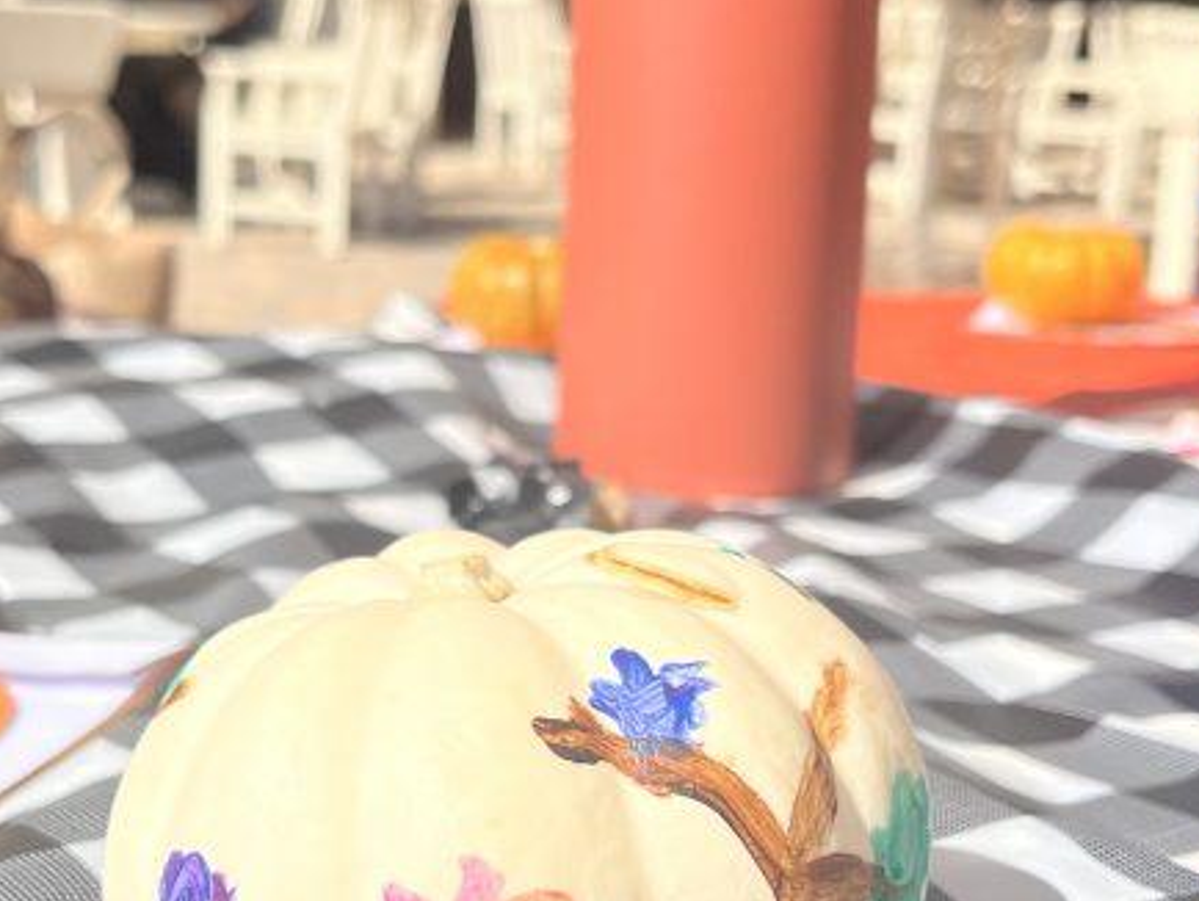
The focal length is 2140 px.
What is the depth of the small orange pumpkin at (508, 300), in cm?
176.9
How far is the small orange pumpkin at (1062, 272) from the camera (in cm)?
183.6
